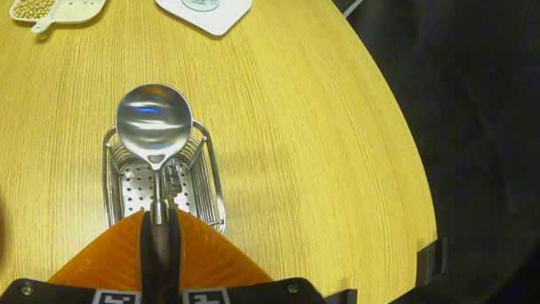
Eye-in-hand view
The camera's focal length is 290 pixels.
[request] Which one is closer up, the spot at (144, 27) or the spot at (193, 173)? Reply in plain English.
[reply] The spot at (193, 173), it seems.
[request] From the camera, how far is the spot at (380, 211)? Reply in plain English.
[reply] 34.8 cm, roughly.
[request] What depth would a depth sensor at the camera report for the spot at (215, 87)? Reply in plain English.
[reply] 33.5 cm from the camera.
